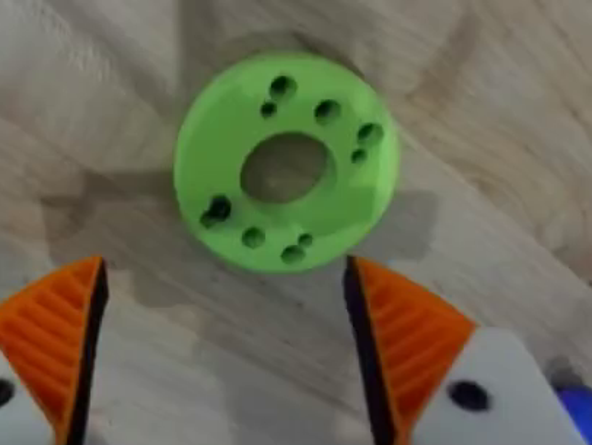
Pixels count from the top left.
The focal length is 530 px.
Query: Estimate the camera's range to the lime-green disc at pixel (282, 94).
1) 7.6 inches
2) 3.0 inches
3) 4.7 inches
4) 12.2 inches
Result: 1
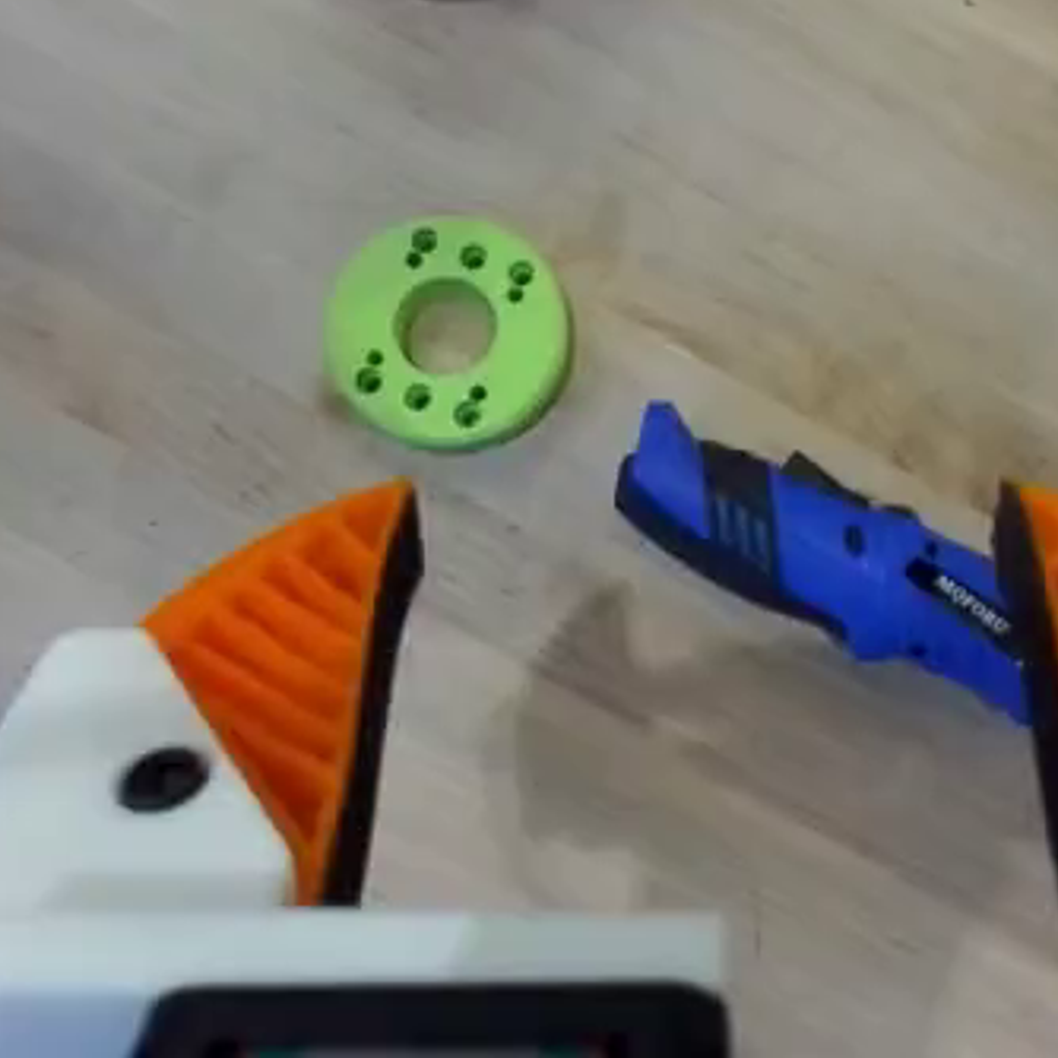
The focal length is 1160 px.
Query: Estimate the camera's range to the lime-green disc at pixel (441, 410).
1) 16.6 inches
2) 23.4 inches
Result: 1
